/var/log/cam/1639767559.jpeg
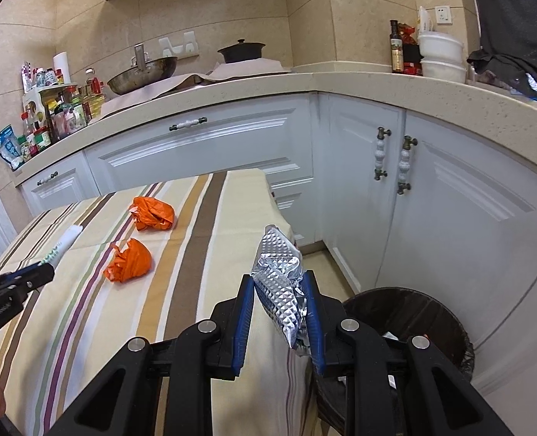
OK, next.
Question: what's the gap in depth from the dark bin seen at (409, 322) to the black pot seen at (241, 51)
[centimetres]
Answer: about 40.6 cm

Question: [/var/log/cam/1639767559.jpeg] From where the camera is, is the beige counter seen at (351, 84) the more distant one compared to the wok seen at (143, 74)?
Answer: no

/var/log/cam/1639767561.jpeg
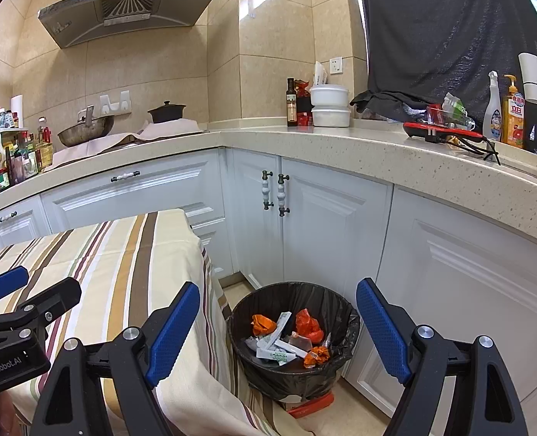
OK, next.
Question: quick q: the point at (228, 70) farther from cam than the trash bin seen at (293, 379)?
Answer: yes

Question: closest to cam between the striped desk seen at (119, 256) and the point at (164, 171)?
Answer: the striped desk seen at (119, 256)

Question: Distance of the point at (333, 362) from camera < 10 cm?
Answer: no

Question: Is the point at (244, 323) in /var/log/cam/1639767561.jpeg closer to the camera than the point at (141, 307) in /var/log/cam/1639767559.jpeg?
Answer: no

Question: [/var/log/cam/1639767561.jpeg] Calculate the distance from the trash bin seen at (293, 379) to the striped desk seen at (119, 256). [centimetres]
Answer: about 39.4 cm

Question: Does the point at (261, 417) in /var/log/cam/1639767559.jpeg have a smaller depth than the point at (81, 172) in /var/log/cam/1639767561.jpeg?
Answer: yes

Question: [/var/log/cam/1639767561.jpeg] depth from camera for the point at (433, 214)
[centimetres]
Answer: about 29.6 cm

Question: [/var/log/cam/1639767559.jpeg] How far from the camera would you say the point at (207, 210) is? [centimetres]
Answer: about 34.2 cm

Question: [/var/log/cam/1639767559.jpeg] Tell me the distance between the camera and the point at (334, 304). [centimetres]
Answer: about 9.0 cm

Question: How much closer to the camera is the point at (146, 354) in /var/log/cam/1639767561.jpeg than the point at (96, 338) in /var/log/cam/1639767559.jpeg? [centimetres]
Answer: 10.1 cm

